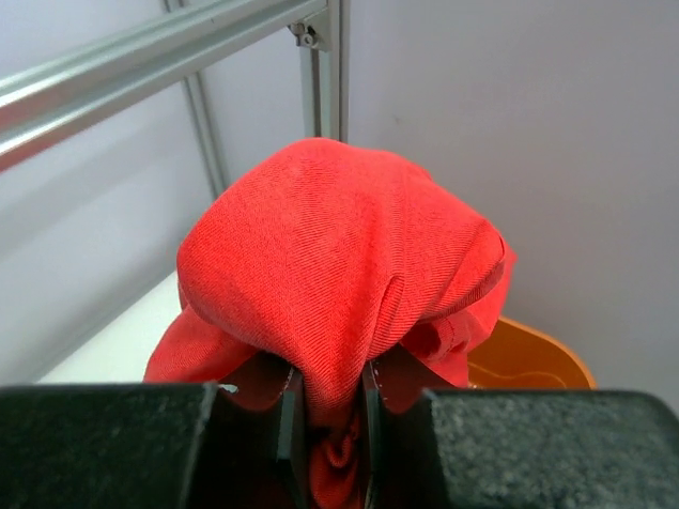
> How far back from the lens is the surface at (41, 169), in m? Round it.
Approx. 0.56 m.
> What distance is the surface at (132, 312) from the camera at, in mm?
Approx. 737 mm.
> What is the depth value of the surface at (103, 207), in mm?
Approx. 660 mm.
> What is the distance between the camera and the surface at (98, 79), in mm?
Approx. 242 mm.
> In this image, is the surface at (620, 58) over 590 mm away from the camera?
No.
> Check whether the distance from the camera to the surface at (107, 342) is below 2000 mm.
Yes.
